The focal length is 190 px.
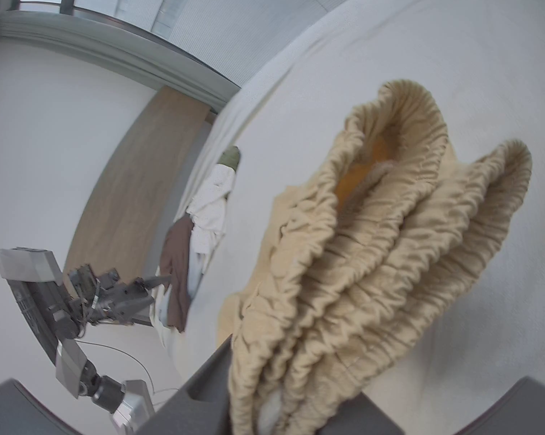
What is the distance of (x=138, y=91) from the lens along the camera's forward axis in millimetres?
1013

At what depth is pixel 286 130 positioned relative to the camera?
36.5 centimetres

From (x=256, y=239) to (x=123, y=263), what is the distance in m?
0.86

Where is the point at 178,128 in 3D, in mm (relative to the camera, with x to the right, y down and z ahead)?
(-603, -588, 1089)

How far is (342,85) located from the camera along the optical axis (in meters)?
0.28

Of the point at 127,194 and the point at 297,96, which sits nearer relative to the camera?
the point at 297,96

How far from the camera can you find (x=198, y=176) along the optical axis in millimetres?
897

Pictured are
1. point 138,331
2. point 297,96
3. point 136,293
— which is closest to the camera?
point 136,293

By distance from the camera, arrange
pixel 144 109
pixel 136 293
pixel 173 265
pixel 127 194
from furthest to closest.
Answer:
pixel 144 109 → pixel 127 194 → pixel 173 265 → pixel 136 293

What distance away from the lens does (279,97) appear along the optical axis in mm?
472

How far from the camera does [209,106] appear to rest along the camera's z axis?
4.147 ft

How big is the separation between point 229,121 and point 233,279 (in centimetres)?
80.0

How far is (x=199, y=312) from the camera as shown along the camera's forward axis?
36.3 centimetres

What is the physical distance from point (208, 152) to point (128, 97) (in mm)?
801

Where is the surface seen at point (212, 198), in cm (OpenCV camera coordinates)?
(-15.0, -4.8, 45.4)

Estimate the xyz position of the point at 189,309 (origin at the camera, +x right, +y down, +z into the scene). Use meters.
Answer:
(-0.208, 0.228, 0.408)

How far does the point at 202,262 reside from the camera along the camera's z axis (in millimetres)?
431

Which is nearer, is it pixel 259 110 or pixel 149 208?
pixel 259 110

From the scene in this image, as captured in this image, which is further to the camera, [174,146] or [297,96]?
[174,146]

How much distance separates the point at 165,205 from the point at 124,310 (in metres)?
0.83

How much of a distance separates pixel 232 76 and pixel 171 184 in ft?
2.84

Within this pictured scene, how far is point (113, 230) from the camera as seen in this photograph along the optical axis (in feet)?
2.48

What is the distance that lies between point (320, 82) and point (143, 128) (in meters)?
1.10
